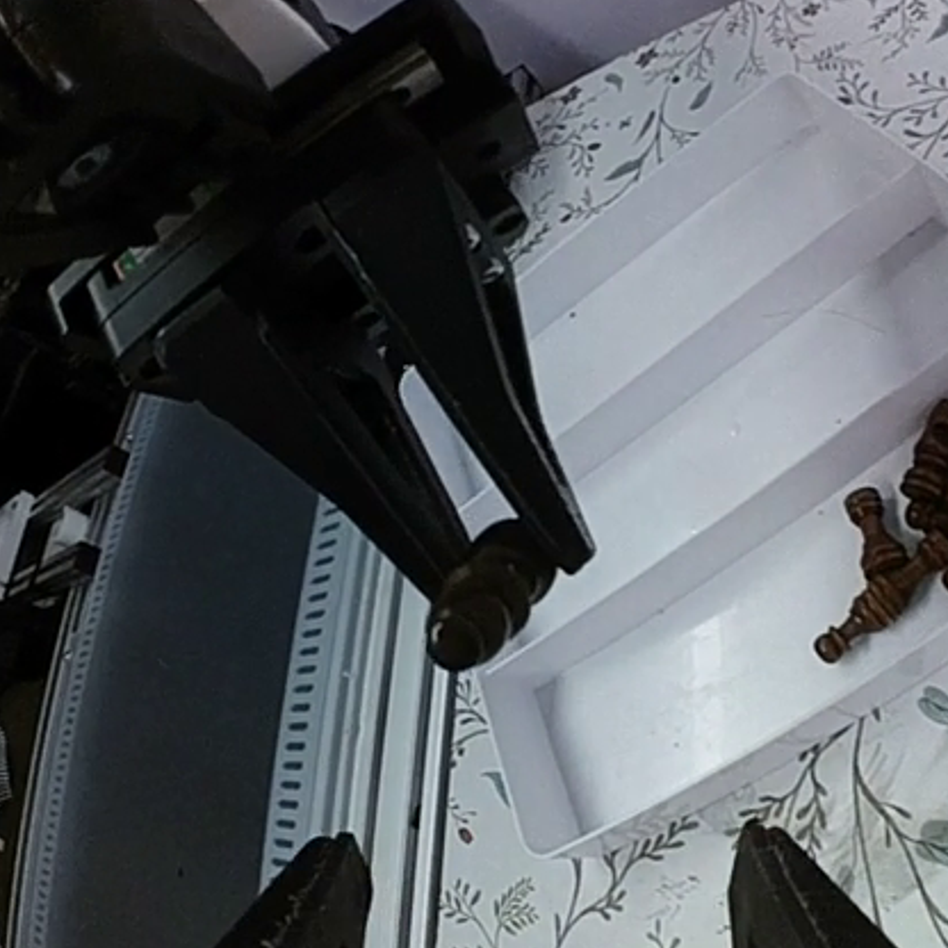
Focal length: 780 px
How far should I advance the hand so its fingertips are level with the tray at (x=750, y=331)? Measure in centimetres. ~25.2 centimetres
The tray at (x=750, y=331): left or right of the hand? right
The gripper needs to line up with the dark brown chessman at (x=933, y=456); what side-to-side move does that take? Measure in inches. 5.3 inches right
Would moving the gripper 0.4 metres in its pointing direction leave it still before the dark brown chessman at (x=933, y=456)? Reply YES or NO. NO
